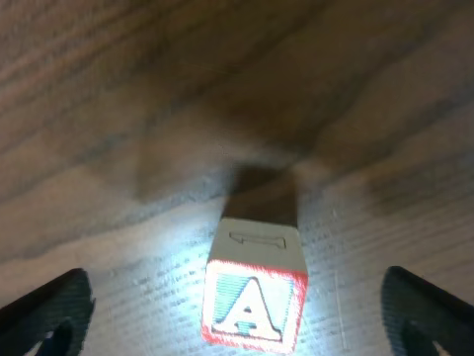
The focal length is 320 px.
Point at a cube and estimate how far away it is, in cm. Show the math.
Location: (257, 277)
Edge pixels: (206, 277), (305, 293)
Size in pixels = sqrt((305 - 206)^2 + (293 - 277)^2) = 100 px
Real size ≈ 3.0 cm
Distance = focal length * real size / size in pixels = 320 * 3.0 / 100 = 9.6 cm
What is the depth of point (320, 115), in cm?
10.8
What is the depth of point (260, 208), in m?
0.12
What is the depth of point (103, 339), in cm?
14.4
